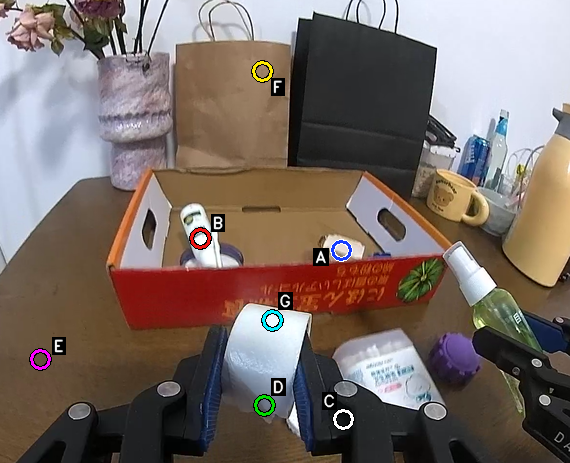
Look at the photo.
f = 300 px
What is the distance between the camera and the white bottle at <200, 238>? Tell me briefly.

Roughly 293 mm.

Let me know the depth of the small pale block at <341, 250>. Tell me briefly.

Its depth is about 304 mm.

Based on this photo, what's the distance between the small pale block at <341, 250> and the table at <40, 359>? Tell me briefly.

The distance is about 308 mm.

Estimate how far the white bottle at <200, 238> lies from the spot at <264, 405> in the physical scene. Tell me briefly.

Around 225 mm.

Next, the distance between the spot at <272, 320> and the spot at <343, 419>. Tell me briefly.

I get 45 mm.

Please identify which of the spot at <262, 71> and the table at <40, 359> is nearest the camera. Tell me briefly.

Going with the table at <40, 359>.

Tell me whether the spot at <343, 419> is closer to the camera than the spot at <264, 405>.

Yes

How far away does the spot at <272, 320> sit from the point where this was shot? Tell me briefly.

Around 102 mm.

